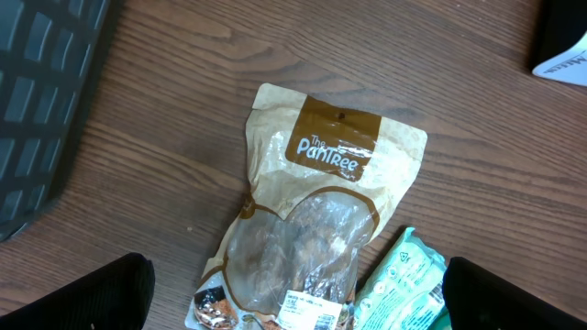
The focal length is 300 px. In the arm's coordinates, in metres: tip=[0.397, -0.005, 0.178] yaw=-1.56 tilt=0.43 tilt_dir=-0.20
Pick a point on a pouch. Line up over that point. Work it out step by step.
Pouch: at (312, 220)
Spot straight below the gripper: (275, 200)
Offset right in the picture ≈ 0.031 m
Offset up in the picture ≈ -0.017 m
Picture right, in the arm's axes = (cos(yaw), sin(yaw)) = (cos(-1.56), sin(-1.56)) = (0.011, -1.000)
Picture up, in the arm's axes = (-sin(yaw), cos(yaw)) = (1.000, 0.011)
Move = offset right × picture right + offset up × picture up = 0.031 × (0.011, -1.000) + (-0.017) × (1.000, 0.011) = (-0.017, -0.031) m
Target = tip + move = (0.397, -0.005) + (-0.017, -0.031) = (0.380, -0.036) m
Distance to move = √((-0.017)² + (-0.031)²) = 0.035 m
Lined up before the move (within 0.02 m)? 0.035 ≥ 0.02, so no
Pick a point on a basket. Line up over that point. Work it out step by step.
Basket: at (46, 109)
Spot straight below the gripper: (275, 200)
Offset right in the picture ≈ -0.151 m
Offset up in the picture ≈ 0.065 m
Picture right, in the arm's axes = (cos(yaw), sin(yaw)) = (cos(-1.56), sin(-1.56)) = (0.011, -1.000)
Picture up, in the arm's axes = (-sin(yaw), cos(yaw)) = (1.000, 0.011)
Move = offset right × picture right + offset up × picture up = -0.151 × (0.011, -1.000) + 0.065 × (1.000, 0.011) = (0.063, 0.152) m
Target = tip + move = (0.397, -0.005) + (0.063, 0.152) = (0.460, 0.147) m
Distance to move = √(0.063² + 0.152²) = 0.165 m
Lined up before the move (within 0.02 m)? 0.165 ≥ 0.02, so no
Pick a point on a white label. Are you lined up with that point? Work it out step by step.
White label: at (307, 310)
Spot straight below the gripper: (275, 200)
Offset right in the picture ≈ 0.028 m
Offset up in the picture ≈ -0.093 m
Picture right, in the arm's axes = (cos(yaw), sin(yaw)) = (cos(-1.56), sin(-1.56)) = (0.011, -1.000)
Picture up, in the arm's axes = (-sin(yaw), cos(yaw)) = (1.000, 0.011)
Move = offset right × picture right + offset up × picture up = 0.028 × (0.011, -1.000) + (-0.093) × (1.000, 0.011) = (-0.093, -0.029) m
Target = tip + move = (0.397, -0.005) + (-0.093, -0.029) = (0.304, -0.034) m
Distance to move = √((-0.093)² + (-0.029)²) = 0.097 m
Lined up (within 0.02 m)? 0.097 ≥ 0.02, so no
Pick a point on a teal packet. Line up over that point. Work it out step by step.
Teal packet: at (403, 284)
Spot straight below the gripper: (275, 200)
Offset right in the picture ≈ 0.117 m
Offset up in the picture ≈ -0.080 m
Picture right, in the arm's axes = (cos(yaw), sin(yaw)) = (cos(-1.56), sin(-1.56)) = (0.011, -1.000)
Picture up, in the arm's axes = (-sin(yaw), cos(yaw)) = (1.000, 0.011)
Move = offset right × picture right + offset up × picture up = 0.117 × (0.011, -1.000) + (-0.080) × (1.000, 0.011) = (-0.079, -0.118) m
Target = tip + move = (0.397, -0.005) + (-0.079, -0.118) = (0.318, -0.123) m
Distance to move = √((-0.079)² + (-0.118)²) = 0.142 m
Lined up before the move (within 0.02 m)? 0.142 ≥ 0.02, so no
